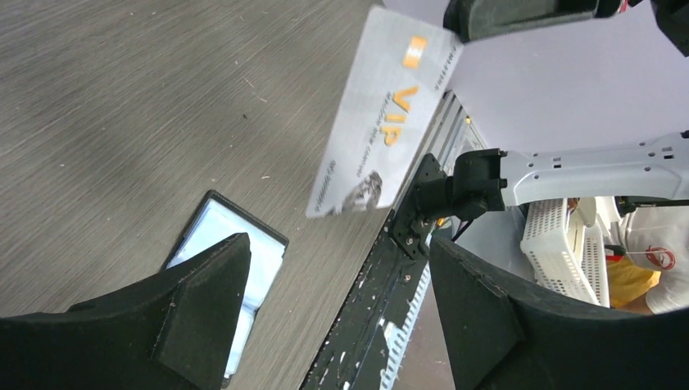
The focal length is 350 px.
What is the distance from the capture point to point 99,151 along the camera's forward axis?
29.7 cm

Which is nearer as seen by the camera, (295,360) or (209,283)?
(209,283)

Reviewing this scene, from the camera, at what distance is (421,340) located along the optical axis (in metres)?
0.525

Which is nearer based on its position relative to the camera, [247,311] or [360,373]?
[247,311]

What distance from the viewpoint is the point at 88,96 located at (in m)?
0.300

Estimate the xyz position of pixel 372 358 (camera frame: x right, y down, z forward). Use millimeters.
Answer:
(35, 209, 451)

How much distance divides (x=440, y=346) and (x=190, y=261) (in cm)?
53.2

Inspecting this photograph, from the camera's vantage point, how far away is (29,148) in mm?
266

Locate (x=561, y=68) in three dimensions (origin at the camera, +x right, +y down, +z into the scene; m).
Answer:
(0.399, -0.233, 0.647)

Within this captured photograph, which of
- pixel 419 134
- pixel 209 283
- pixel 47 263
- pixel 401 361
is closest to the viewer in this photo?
pixel 209 283

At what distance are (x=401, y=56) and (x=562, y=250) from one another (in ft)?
2.544

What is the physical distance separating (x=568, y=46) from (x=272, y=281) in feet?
2.089

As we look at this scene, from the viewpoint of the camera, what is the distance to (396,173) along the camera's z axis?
6.53 inches

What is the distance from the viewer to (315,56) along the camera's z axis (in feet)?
1.655

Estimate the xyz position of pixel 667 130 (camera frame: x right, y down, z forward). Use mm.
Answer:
(588, -117, 640)

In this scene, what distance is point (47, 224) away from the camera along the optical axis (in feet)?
0.866

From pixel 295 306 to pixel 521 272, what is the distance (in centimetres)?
62.8

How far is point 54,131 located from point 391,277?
1.355 ft

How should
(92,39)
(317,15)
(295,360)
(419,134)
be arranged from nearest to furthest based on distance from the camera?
1. (419,134)
2. (92,39)
3. (295,360)
4. (317,15)

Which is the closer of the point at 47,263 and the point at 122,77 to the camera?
the point at 47,263

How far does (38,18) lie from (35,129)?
0.096 m

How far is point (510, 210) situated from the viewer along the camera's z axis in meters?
0.845

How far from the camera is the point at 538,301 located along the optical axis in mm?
76
